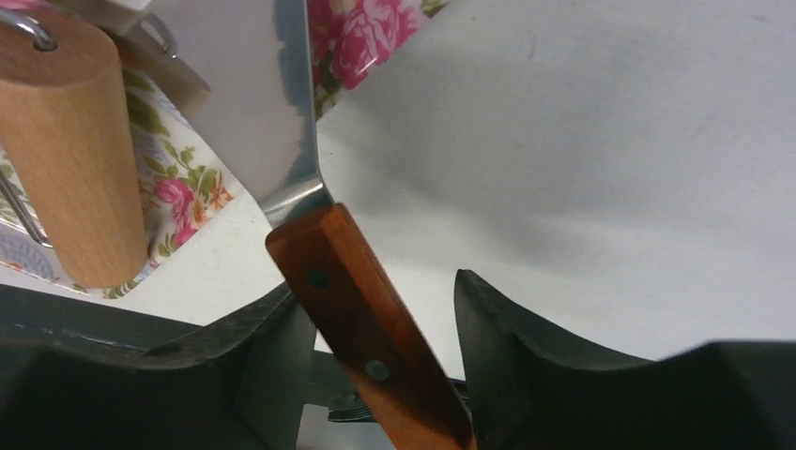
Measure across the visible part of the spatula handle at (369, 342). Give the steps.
Real span: about 2.2 cm
Edge pixels: (339, 361), (411, 317)
Apparent span = sqrt((411 - 339)^2 + (361 - 317)^2) = 84 px
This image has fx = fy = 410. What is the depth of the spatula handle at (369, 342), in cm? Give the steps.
Distance from the camera = focal length * real span / apparent span = 410 * 2.2 / 84 = 10.7 cm
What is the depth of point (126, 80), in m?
0.12
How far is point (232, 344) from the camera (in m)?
0.08
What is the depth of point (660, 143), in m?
0.12
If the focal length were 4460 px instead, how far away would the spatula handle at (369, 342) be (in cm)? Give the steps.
Distance from the camera = focal length * real span / apparent span = 4460 * 2.2 / 84 = 116.8 cm
